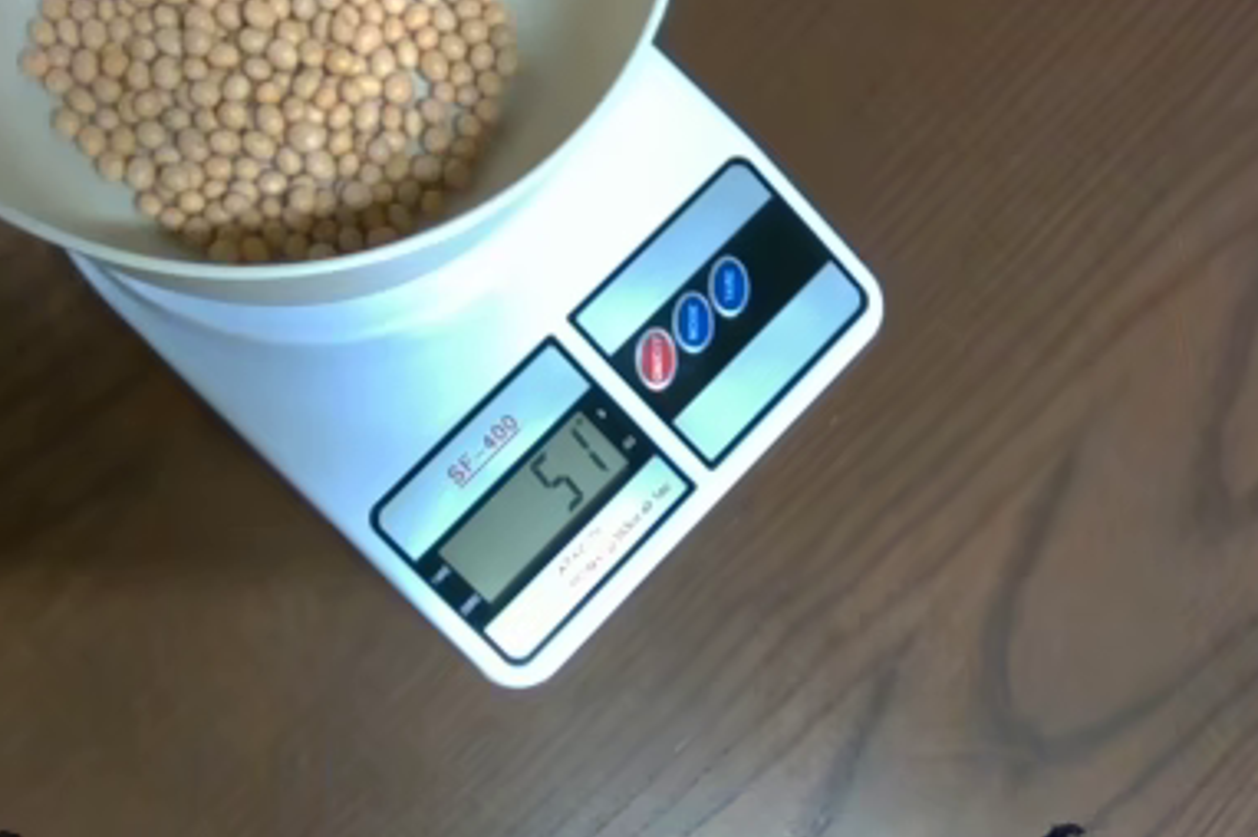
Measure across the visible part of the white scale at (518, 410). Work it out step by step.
Physical size: about 15.0 cm
Opposite edges: (297, 484), (696, 86)
Size in pixels = sqrt((696 - 297)^2 + (484 - 86)^2) = 564 px
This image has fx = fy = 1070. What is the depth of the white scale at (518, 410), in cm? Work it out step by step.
Depth = focal length * physical size / size in pixels = 1070 * 15.0 / 564 = 28.5 cm
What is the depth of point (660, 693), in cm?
28.9
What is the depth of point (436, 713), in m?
0.283
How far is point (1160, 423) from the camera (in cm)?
31.6
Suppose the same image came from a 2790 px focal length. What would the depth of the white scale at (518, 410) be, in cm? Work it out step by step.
Depth = focal length * physical size / size in pixels = 2790 * 15.0 / 564 = 74.2 cm
